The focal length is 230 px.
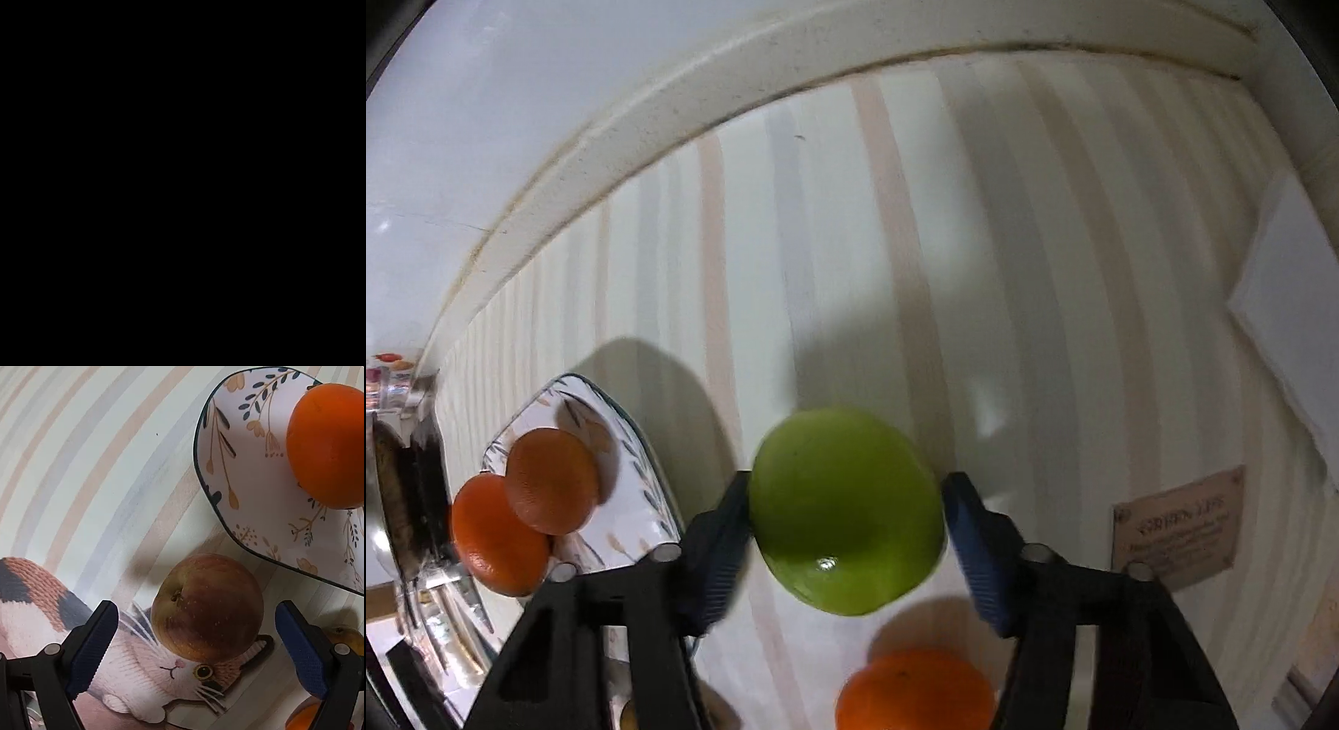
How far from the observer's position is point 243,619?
10.5 centimetres

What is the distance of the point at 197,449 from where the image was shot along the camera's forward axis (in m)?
0.13

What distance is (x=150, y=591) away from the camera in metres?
0.16

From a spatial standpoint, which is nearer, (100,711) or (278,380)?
(278,380)

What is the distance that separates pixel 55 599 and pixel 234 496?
0.525ft

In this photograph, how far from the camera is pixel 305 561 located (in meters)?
0.14

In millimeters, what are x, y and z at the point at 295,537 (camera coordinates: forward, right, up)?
(149, 82, 7)

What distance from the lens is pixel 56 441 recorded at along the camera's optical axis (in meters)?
0.15

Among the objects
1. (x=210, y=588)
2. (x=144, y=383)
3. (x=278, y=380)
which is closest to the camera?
(x=210, y=588)

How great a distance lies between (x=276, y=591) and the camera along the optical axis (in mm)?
163

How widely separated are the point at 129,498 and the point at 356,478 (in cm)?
15.0

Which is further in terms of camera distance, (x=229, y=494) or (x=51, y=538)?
(x=51, y=538)

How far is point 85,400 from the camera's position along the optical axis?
0.15 metres

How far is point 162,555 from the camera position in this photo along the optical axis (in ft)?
0.53

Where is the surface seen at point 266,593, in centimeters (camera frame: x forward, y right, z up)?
(16.3, 6.4, -3.5)

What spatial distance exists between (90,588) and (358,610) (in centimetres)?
24.4

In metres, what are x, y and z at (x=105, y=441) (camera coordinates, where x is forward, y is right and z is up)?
(0.156, -0.061, 0.083)

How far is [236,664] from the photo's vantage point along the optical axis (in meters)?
0.17

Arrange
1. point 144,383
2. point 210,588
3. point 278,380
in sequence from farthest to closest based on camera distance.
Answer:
1. point 144,383
2. point 278,380
3. point 210,588

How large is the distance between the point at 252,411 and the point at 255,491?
0.213ft

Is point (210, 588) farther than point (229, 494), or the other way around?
point (229, 494)

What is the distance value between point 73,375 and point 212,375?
132 mm
